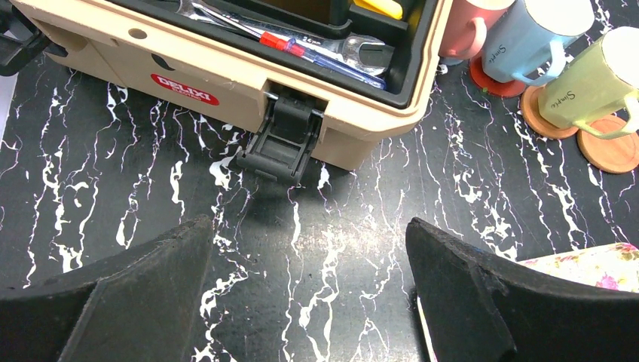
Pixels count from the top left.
From the camera's view, which side of the pink cup @ [462, 34] should I push, left or right, to slide it toward the yellow cup @ [593, 90]?
(A) left
(B) right
A

If someone wants the gripper to touch the blue cup @ [542, 26], which way, left or right, should they move it in the camera's view?
(A) right
(B) left
A

If you packed items into a bag while scanning the picture left to right, would the yellow cup @ [593, 90] go in after the pink cup @ [462, 34]?
(A) yes
(B) no
A

Cropping away the upper part of the picture bit by bit, which of the blue cup @ [542, 26] or the yellow cup @ [593, 90] is the last to remain?
(A) the yellow cup
(B) the blue cup
A

Does a band rising from the image's bottom edge touch the blue cup @ [542, 26] before it touches the yellow cup @ [593, 90]?
(A) no
(B) yes
A

